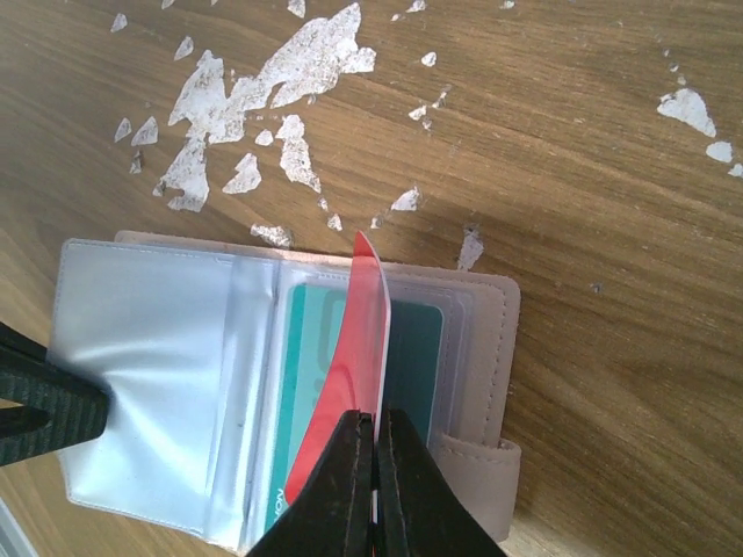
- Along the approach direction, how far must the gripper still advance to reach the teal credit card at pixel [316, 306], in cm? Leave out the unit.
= 4.7
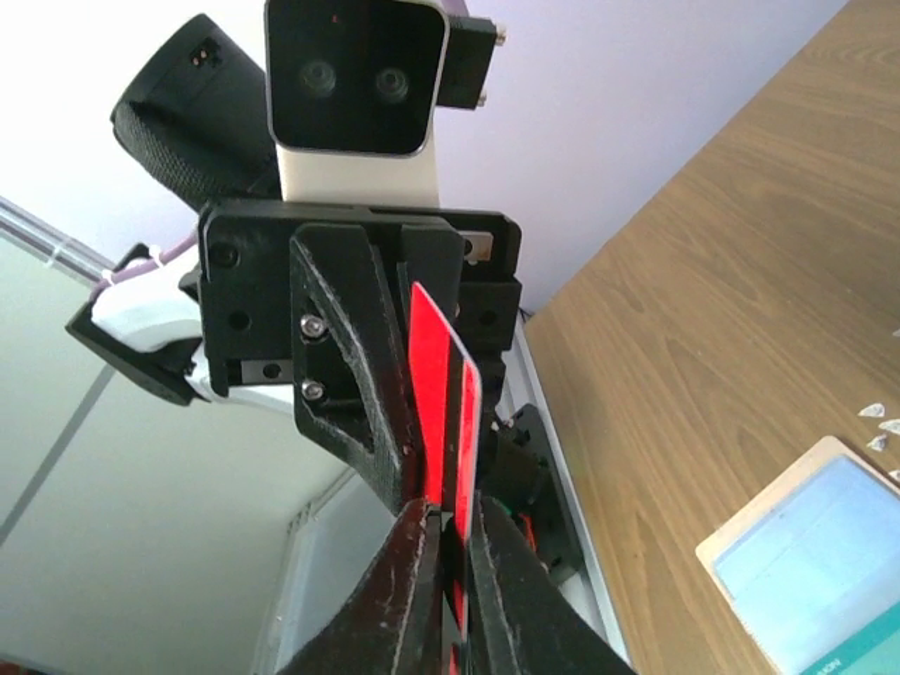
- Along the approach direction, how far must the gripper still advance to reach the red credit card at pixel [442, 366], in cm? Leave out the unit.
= 1.2
